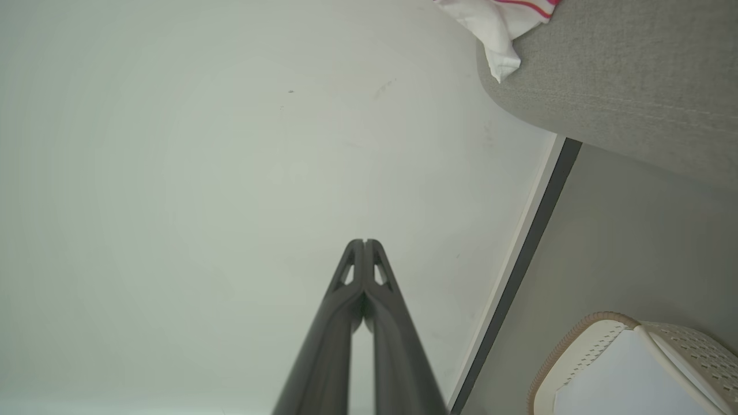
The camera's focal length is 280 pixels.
point (313, 79) z distance from camera	49.4 cm
point (204, 164) depth	55.1 cm
point (92, 85) depth estimate	46.9 cm
distance camera to point (188, 124)	51.4 cm
